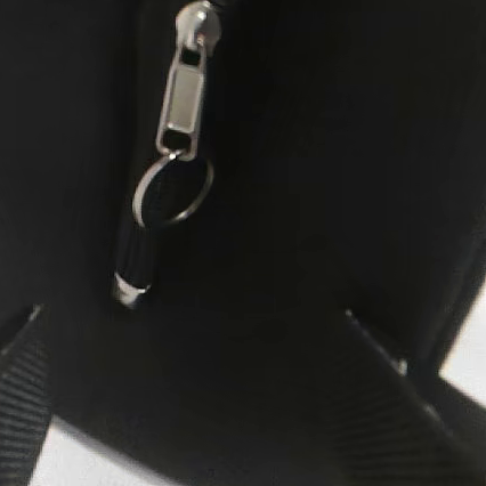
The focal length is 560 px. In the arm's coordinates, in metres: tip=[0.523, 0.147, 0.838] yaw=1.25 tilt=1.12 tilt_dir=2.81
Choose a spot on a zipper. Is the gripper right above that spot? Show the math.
Zipper: pixel (186, 97)
Where the gripper would land: (182, 437)
Offset right in the picture ≈ -0.002 m
Offset up in the picture ≈ 0.035 m
Picture right, in the arm's axes = (cos(yaw), sin(yaw)) = (cos(1.25), sin(1.25)) = (0.315, 0.949)
Picture up, in the arm's axes = (-sin(yaw), cos(yaw)) = (-0.949, 0.315)
Move = offset right × picture right + offset up × picture up = -0.002 × (0.315, 0.949) + 0.035 × (-0.949, 0.315) = (-0.034, 0.009) m
Goal = tip + move = (0.523, 0.147) + (-0.034, 0.009) = (0.489, 0.156) m
Distance to move = √((-0.034)² + 0.009²) = 0.035 m
Lined up (within 0.02 m)? 0.035 ≥ 0.02, so no
